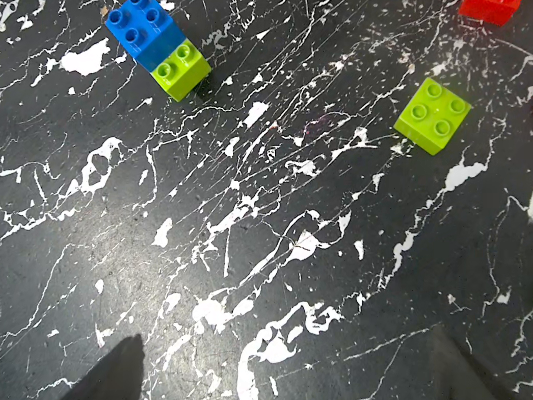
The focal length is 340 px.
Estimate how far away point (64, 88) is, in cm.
26.4
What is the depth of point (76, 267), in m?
0.237
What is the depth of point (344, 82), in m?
0.240
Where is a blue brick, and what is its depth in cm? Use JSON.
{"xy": [141, 25], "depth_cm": 20.1}
